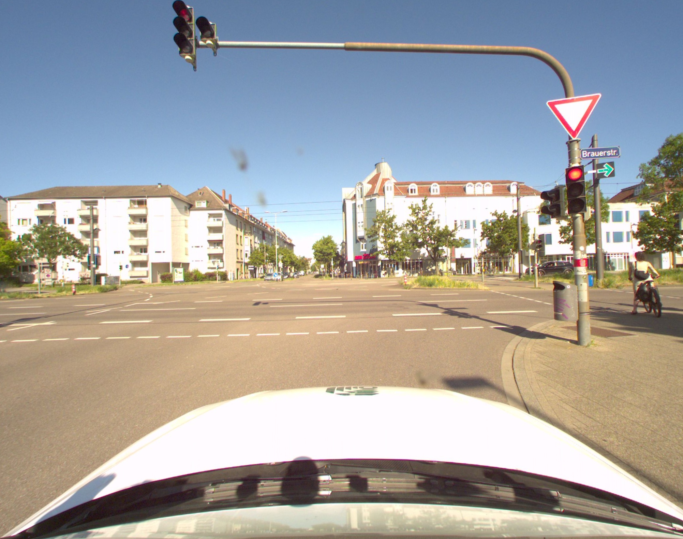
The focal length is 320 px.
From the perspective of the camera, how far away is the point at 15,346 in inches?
271

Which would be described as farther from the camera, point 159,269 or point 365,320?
point 159,269

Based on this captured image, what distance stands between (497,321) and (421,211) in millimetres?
43571

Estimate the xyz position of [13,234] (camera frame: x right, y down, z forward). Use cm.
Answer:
(-5422, -580, 5342)

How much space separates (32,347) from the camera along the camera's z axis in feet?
22.0

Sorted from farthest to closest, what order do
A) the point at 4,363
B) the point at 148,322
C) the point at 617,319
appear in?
1. the point at 148,322
2. the point at 617,319
3. the point at 4,363

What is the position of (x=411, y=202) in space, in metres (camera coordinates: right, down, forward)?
(12.37, -11.70, 55.08)

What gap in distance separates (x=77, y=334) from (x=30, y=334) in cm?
154

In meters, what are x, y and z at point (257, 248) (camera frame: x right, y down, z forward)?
(-19.73, -4.80, 74.78)

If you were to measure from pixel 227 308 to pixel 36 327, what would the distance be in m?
5.44

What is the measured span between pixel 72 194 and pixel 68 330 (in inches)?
2514

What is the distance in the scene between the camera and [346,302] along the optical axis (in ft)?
45.3

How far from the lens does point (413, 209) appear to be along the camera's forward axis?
165ft

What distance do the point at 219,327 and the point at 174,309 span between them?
5656 mm

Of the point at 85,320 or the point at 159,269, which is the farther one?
the point at 159,269

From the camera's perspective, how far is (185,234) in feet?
198

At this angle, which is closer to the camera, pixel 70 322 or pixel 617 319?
pixel 617 319

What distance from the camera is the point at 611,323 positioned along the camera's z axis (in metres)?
7.29

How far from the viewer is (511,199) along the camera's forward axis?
55.2m

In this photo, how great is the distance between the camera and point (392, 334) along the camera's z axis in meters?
6.96

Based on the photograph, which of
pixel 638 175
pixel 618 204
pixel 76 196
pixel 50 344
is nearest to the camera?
pixel 50 344

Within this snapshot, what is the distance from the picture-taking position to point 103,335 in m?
8.00

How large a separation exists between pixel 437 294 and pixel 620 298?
23.5 feet
